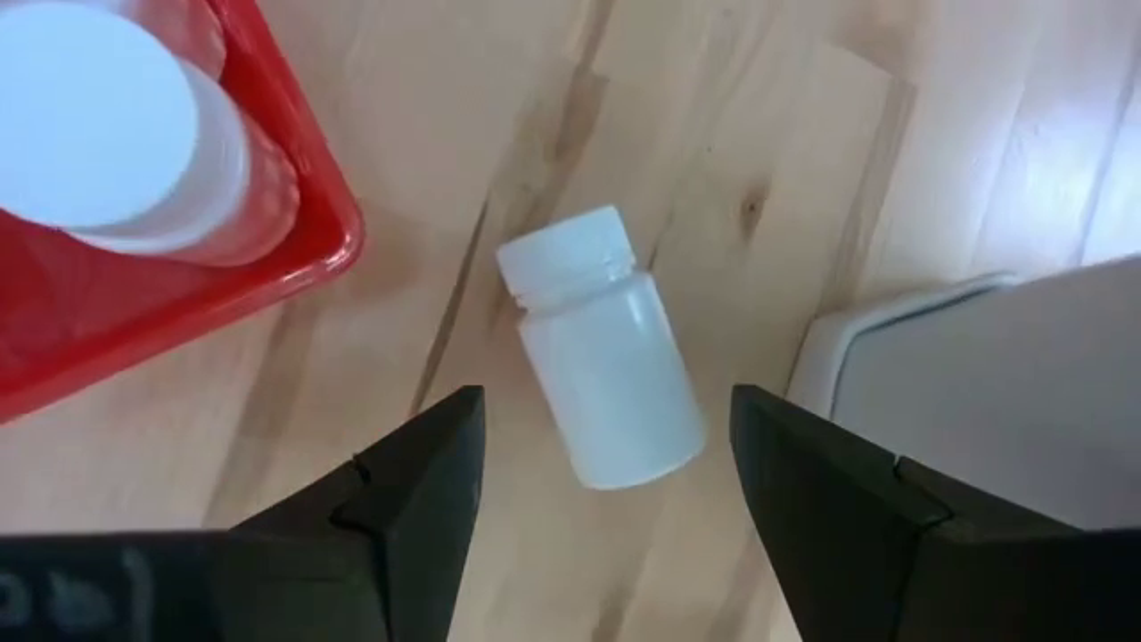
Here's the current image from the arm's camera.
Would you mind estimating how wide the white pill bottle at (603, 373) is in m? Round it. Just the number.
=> 0.04
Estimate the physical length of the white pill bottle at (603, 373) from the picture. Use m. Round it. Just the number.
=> 0.07
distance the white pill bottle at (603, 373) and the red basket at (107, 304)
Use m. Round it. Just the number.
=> 0.13
